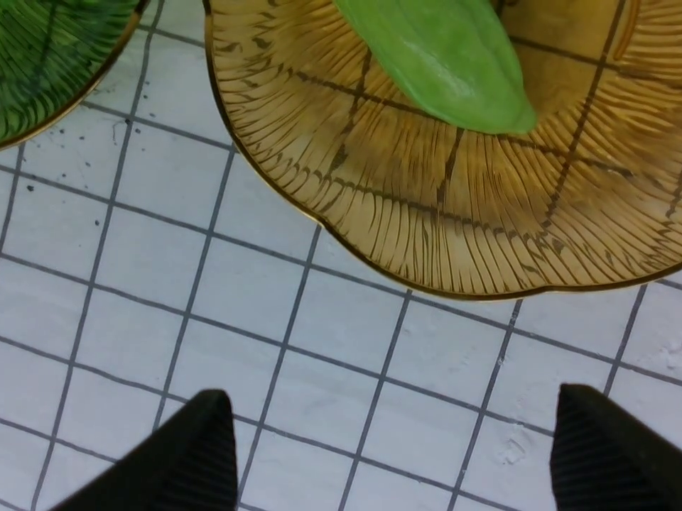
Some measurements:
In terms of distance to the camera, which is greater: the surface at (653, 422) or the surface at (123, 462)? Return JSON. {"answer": "surface at (653, 422)"}
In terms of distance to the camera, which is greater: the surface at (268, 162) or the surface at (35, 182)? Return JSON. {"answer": "surface at (35, 182)"}
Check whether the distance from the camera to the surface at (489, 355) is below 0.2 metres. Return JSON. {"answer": false}
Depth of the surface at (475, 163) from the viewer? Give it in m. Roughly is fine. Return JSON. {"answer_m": 0.28}
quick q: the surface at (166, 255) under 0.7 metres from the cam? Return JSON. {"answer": true}
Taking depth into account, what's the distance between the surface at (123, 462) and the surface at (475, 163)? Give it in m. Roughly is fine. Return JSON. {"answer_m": 0.22}
